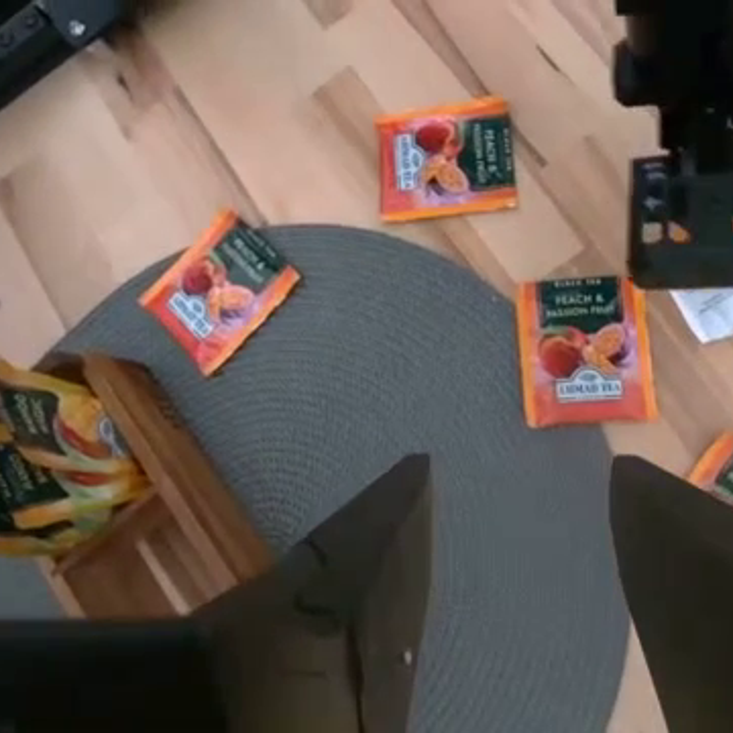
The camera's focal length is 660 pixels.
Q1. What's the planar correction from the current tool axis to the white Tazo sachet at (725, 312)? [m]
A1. 0.119 m right / 0.032 m down

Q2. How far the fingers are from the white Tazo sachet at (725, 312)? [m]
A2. ~0.254 m

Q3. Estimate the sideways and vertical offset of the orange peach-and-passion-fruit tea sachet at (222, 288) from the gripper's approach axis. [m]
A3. 0.148 m left / 0.031 m down

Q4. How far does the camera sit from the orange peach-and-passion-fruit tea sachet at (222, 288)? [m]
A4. ~0.372 m

